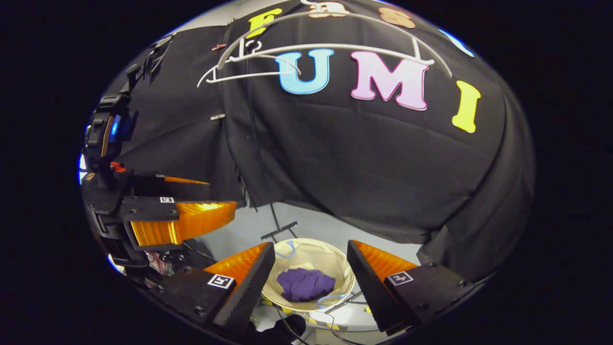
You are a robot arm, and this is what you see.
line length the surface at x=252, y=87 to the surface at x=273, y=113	25.4 centimeters
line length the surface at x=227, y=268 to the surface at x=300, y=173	87.0 centimeters
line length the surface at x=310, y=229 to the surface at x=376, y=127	88.0 centimeters
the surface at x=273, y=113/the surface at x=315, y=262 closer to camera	the surface at x=315, y=262
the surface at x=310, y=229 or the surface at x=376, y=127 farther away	the surface at x=310, y=229
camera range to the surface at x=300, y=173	94.5 centimeters
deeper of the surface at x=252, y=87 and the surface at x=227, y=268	the surface at x=252, y=87
